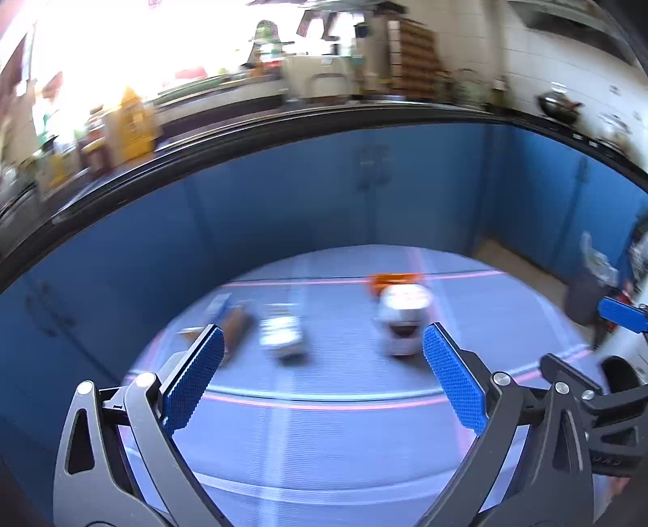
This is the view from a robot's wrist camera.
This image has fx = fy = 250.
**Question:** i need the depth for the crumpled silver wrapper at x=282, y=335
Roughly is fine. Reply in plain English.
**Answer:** Relative to the camera, the crumpled silver wrapper at x=282, y=335 sits at a depth of 24 centimeters.

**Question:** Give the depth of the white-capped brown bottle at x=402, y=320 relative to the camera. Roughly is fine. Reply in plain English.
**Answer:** The image puts the white-capped brown bottle at x=402, y=320 at a depth of 20 centimeters.

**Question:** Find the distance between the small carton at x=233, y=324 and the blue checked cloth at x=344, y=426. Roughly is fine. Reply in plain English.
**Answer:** The blue checked cloth at x=344, y=426 lies at a distance from the small carton at x=233, y=324 of about 16 centimeters.

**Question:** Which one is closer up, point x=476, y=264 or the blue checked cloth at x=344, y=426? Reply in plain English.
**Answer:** Weighing point x=476, y=264 against the blue checked cloth at x=344, y=426 for camera distance, the nearer is the blue checked cloth at x=344, y=426.

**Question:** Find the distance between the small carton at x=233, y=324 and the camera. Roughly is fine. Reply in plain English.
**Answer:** The range from the camera to the small carton at x=233, y=324 is 26 centimeters.

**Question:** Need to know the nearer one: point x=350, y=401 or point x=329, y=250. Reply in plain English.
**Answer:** In the comparison between point x=350, y=401 and point x=329, y=250, the closer to the camera is point x=350, y=401.

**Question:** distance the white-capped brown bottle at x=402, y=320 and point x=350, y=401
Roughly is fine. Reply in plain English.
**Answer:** The segment joining the white-capped brown bottle at x=402, y=320 and point x=350, y=401 has a length of 8 centimeters.

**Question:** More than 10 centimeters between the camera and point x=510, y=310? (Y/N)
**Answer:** Y

